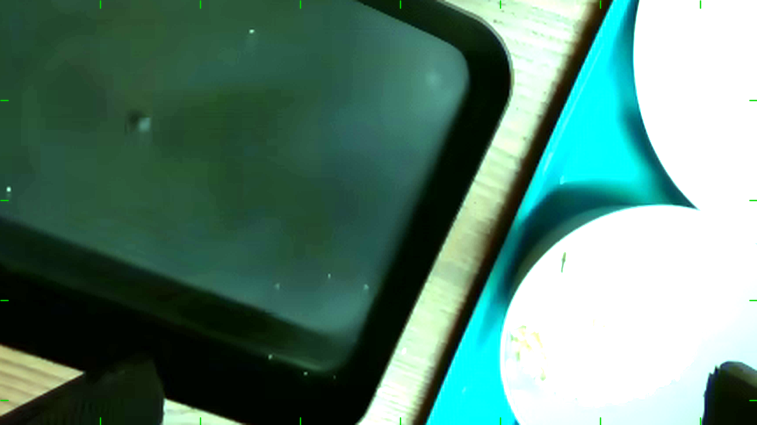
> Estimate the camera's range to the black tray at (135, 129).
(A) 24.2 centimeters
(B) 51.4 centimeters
(A) 24.2 centimeters
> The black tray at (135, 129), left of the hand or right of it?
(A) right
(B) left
(B) left
